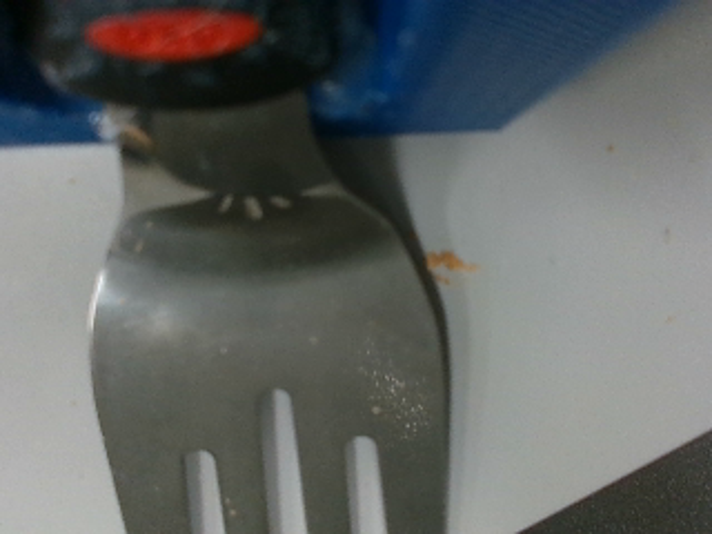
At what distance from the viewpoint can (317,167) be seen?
0.238ft

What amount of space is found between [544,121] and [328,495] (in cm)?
5.3

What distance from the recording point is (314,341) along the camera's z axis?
0.257 ft

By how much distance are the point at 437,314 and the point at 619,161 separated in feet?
0.091

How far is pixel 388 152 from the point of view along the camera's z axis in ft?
0.254

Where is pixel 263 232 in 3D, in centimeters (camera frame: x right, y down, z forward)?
(-1.1, -0.3, 7.4)

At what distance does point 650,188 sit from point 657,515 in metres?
0.048

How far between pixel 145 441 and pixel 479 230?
0.047 meters

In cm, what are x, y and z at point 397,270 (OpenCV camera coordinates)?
(0.3, 0.1, 7.7)

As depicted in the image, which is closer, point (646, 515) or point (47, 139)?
point (47, 139)

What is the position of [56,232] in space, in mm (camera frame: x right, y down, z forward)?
(-36, -4, 80)

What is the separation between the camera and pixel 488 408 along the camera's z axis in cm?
9.0

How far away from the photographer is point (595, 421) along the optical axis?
0.091m

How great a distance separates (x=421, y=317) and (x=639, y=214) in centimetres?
2.9

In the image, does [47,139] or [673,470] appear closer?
[47,139]

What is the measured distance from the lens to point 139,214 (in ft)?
0.242

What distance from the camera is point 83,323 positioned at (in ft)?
0.275

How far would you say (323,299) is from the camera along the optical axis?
0.077 m

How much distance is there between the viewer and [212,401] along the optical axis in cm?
8.0

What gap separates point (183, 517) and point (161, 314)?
28 millimetres
